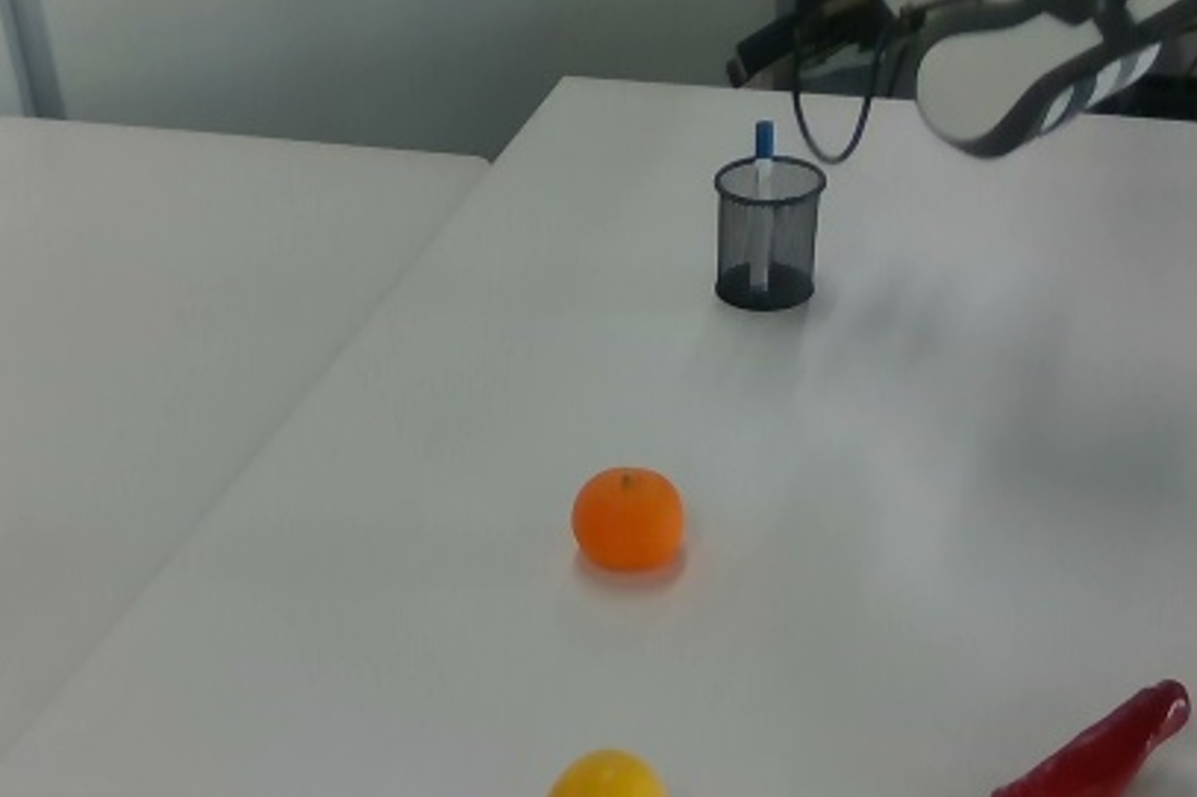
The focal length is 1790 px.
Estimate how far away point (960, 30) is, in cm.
112.3
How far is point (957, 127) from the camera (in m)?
1.145
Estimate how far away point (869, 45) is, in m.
1.308
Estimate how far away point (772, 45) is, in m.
1.321
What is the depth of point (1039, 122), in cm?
112.2
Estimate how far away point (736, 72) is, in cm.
138.3
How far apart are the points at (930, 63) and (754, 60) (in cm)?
22.6
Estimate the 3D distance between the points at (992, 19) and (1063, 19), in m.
0.050
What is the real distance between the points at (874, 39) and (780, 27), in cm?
6.8
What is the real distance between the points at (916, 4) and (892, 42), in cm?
6.3
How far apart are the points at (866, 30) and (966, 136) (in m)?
0.187
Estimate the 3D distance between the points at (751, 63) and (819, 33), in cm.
5.4
